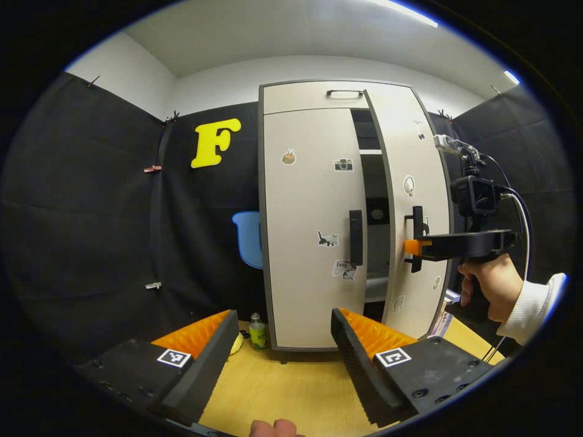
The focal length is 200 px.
[INFO] depth at point (426, 119): 0.410 m
[INFO] depth at point (305, 196): 0.480 m
[INFO] depth at point (401, 272): 0.372 m
[INFO] depth at point (271, 190): 0.490 m
[INFO] depth at point (261, 273): 0.899 m
[INFO] depth at point (345, 91): 0.468 m
[INFO] point (203, 183) camera range: 0.907 m
[INFO] point (203, 183) → point (426, 119) length: 1.006 m
